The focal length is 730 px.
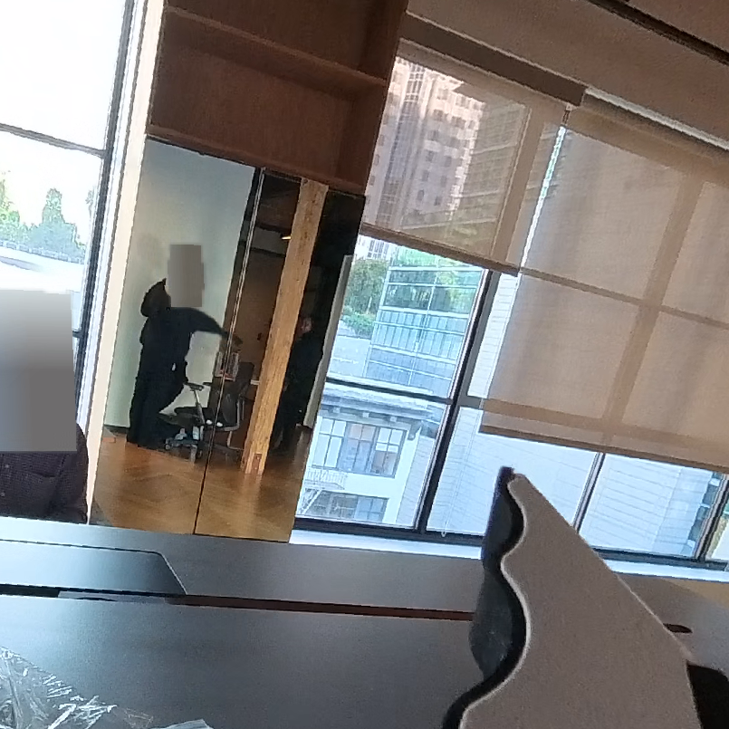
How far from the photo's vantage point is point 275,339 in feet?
10.709

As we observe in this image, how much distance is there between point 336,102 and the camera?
11.693 feet

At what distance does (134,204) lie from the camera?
2883 mm

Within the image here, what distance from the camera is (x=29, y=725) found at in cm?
30.0

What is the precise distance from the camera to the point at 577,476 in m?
5.029

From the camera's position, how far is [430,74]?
12.752ft

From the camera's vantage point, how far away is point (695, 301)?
195.72 inches

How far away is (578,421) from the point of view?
4714mm

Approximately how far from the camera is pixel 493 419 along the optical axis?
4391 millimetres
